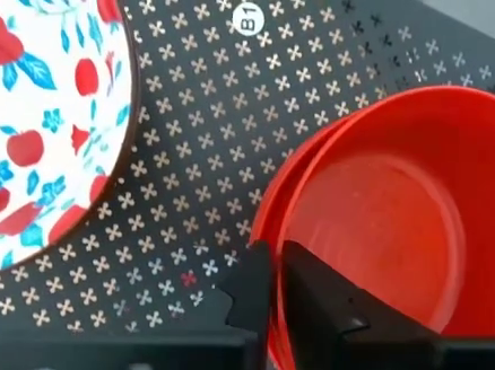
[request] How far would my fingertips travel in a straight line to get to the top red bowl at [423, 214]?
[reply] 8.4 centimetres
